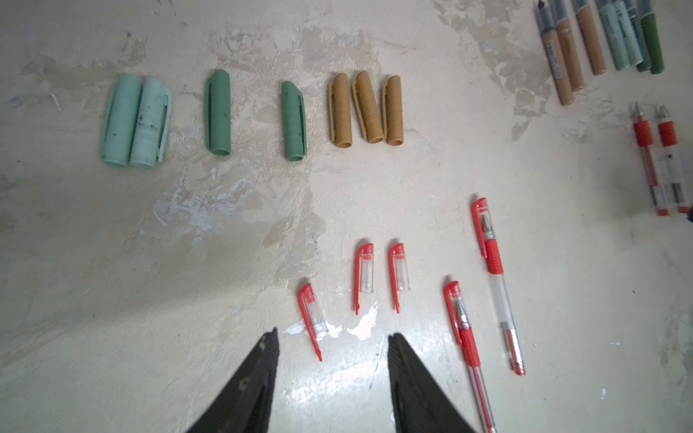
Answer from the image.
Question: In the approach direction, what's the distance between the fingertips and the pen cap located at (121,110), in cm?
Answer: about 11.0 centimeters

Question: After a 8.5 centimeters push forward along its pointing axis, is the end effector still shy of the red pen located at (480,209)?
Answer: yes

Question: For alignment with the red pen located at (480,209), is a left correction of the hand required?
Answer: no

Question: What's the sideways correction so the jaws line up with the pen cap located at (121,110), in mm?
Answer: left 137 millimeters

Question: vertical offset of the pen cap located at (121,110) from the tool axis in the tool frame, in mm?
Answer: up 70 millimeters

